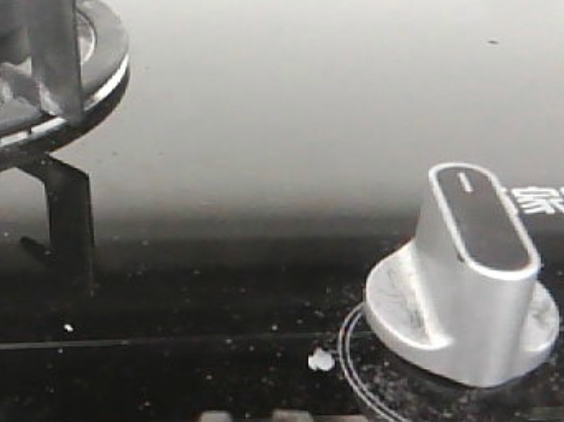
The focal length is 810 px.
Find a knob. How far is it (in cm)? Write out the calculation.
Location: (459, 302)
Edges: (427, 368), (517, 214)
Size in the image = √((517 - 427)² + (368 - 214)²) = 178 px
Actual size ≈ 3.7 cm
Depth = focal length · actual size / size in the image = 810 · 3.7 / 178 = 16.8 cm
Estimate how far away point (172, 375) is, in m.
0.187
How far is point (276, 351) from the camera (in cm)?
19.3
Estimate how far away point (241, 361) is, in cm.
19.0
